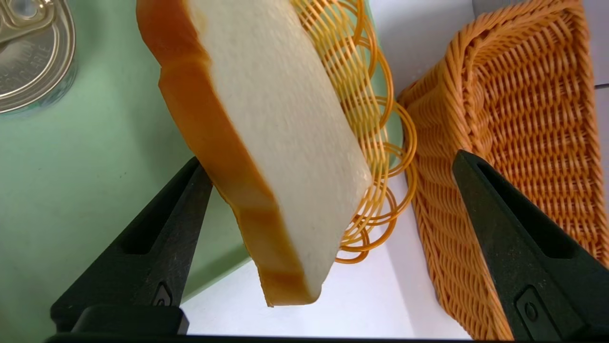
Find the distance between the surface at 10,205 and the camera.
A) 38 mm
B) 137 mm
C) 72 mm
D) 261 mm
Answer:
B
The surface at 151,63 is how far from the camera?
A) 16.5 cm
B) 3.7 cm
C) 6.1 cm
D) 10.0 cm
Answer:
A
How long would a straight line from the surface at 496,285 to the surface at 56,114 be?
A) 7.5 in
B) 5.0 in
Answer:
A
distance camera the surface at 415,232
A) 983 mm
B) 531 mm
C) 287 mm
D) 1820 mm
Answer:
C
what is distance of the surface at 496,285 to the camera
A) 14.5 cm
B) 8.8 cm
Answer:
B
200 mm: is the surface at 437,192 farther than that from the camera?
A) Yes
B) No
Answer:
A
